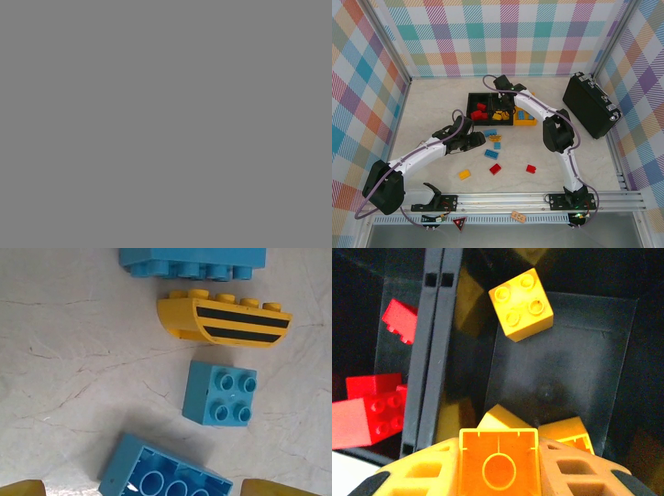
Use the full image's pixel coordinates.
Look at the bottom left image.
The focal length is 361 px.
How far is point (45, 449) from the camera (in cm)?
16.6
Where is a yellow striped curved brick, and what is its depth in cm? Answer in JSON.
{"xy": [223, 317], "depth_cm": 16.5}
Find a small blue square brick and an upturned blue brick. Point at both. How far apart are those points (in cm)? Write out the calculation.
Small blue square brick: at (220, 395), depth ≈ 18.6 cm
Upturned blue brick: at (165, 484), depth ≈ 17.6 cm
Gap in the image plane ≈ 5.2 cm
Depth gap = 18.6 − 17.6 = 1.0 cm
Straight-line distance = √(gap in the image plane² + depth gap²) = √(5.2² + 1.0²) = 5.3 cm
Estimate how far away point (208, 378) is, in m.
0.18
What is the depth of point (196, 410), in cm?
18.9
